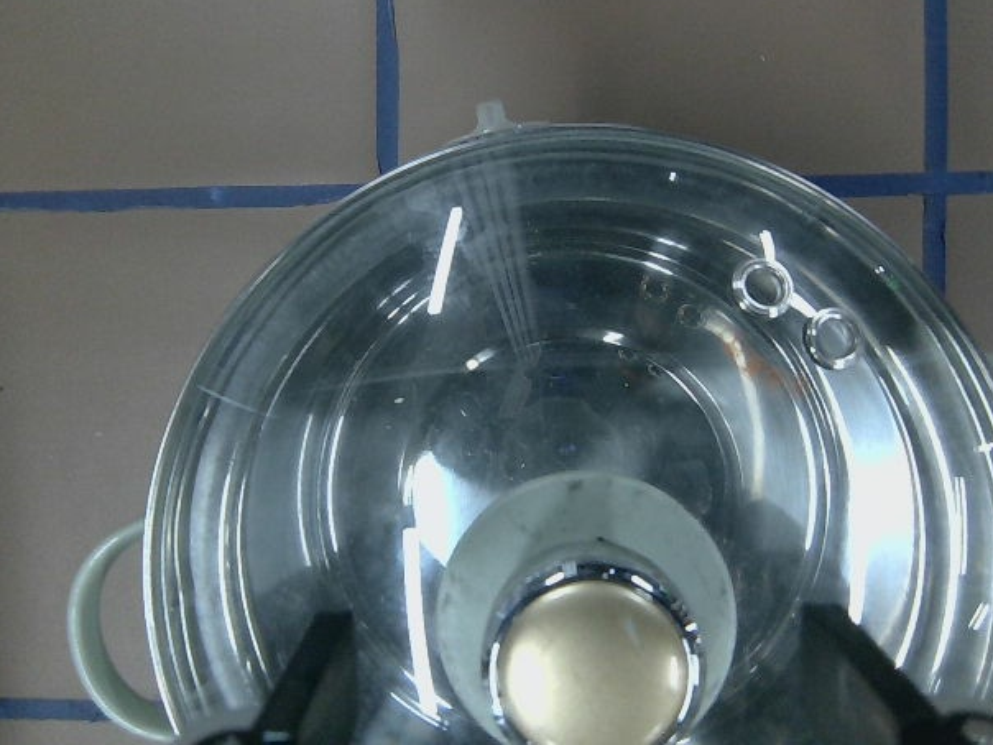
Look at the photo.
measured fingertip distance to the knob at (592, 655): 12 mm
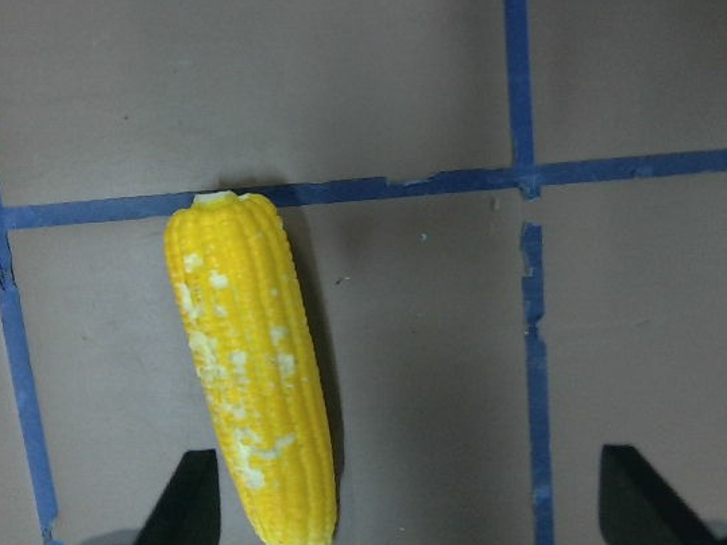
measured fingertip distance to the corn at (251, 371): 100 mm
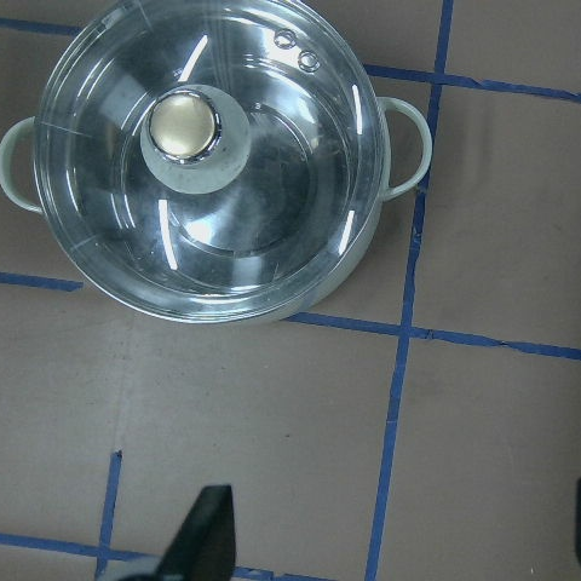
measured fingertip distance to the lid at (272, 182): 365 mm
